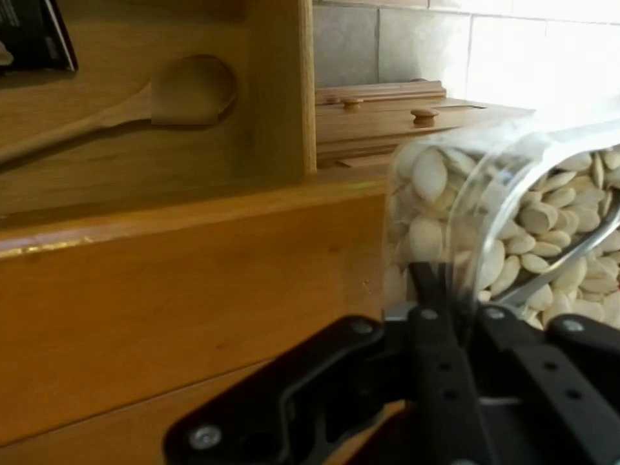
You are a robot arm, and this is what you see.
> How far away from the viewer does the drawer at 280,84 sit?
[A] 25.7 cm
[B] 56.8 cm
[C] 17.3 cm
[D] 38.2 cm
[D] 38.2 cm
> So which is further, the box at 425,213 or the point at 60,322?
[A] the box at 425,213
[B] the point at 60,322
[B] the point at 60,322
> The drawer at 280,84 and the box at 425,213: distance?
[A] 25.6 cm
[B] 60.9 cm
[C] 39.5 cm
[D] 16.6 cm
[A] 25.6 cm
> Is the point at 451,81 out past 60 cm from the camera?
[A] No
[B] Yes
[B] Yes
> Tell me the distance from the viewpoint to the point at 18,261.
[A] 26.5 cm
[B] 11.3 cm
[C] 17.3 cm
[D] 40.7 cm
[C] 17.3 cm
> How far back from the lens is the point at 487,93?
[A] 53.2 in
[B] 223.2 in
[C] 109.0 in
[A] 53.2 in
